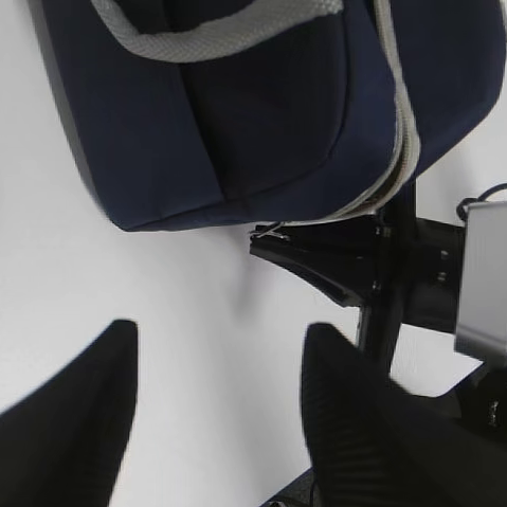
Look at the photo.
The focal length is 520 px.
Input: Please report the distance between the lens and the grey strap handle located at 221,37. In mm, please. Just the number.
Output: 198
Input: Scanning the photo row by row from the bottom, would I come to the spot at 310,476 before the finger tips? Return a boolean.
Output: True
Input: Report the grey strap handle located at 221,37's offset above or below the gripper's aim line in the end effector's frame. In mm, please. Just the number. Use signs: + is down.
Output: -72
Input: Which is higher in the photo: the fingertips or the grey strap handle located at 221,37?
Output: The grey strap handle located at 221,37
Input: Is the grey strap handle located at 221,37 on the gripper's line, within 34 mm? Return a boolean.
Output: False
